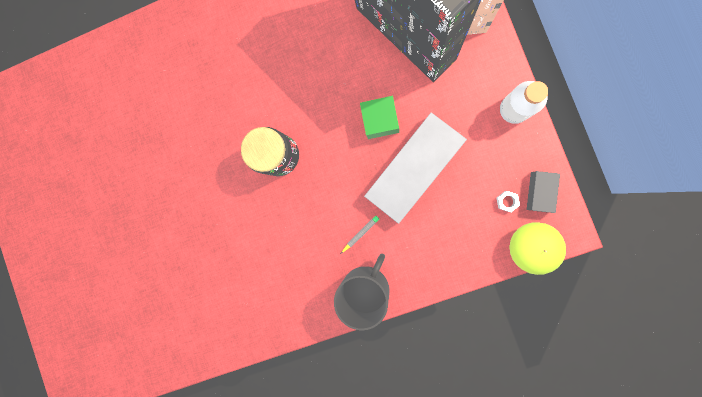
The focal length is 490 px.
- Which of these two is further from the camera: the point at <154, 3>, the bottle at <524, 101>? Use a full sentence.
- For the point at <154, 3> versus the bottle at <524, 101>, the deeper object is the point at <154, 3>.
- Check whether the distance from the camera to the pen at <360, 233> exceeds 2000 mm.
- nope
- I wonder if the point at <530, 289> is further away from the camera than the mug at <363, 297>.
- yep
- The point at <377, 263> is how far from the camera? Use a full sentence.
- Looking through the camera, the point at <377, 263> is about 786 mm away.
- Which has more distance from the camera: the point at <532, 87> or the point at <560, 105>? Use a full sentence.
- In this photo, of the point at <560, 105> and the point at <532, 87>, the more distant one is the point at <560, 105>.
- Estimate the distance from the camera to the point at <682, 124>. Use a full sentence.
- From where the picture was taken, the point at <682, 124> is about 1041 mm away.
